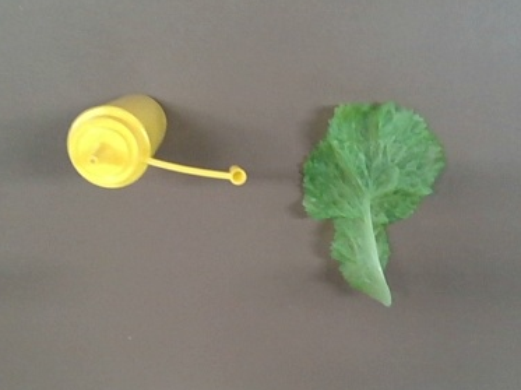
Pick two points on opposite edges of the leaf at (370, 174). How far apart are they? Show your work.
True size: about 14.0 cm
Endpoints: (337, 260), (397, 105)
Size in the image = sqrt((397 - 337)^2 + (260 - 105)^2) = 166 px
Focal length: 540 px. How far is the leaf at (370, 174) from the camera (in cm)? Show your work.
Depth = focal length * true size / size in the image = 540 * 14.0 / 166 = 45.5 cm
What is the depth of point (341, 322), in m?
0.520
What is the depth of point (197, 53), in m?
0.429
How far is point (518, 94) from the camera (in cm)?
45.7
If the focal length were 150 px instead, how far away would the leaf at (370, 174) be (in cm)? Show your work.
Depth = focal length * true size / size in the image = 150 * 14.0 / 166 = 12.7 cm
